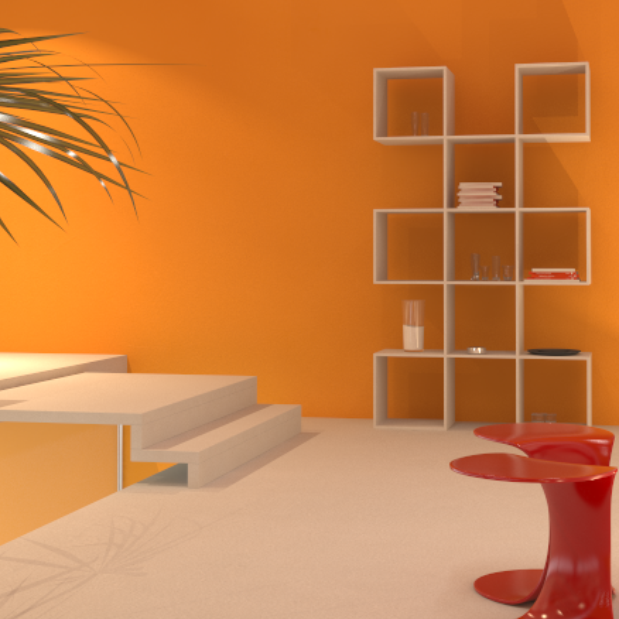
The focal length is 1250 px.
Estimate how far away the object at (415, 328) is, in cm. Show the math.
Edges: (413, 299), (413, 350)
True span ≈ 28.5 cm
Apparent span = 350 - 299 = 51 px
Depth = focal length * true span / apparent span = 1250 * 28.5 / 51 = 698.5 cm
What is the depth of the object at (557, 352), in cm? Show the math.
Edges: (527, 352), (581, 352)
True span ≈ 29.5 cm
Apparent span = 581 - 527 = 54 px
Depth = focal length * true span / apparent span = 1250 * 29.5 / 54 = 682.9 cm
